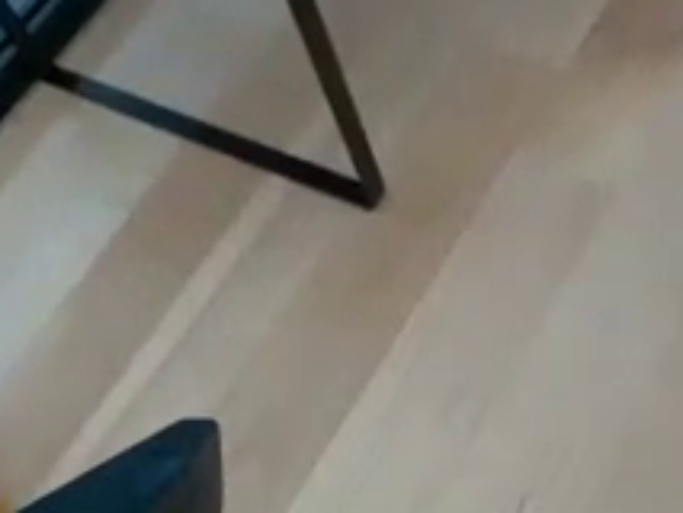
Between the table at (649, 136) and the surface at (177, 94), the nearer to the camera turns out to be the table at (649, 136).
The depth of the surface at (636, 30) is 45.3 centimetres.
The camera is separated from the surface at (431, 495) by 36.5 centimetres.
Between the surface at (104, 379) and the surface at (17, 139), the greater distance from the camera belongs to the surface at (17, 139).
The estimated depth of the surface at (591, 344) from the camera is 38.0 centimetres.
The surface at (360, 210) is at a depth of 43.9 centimetres.
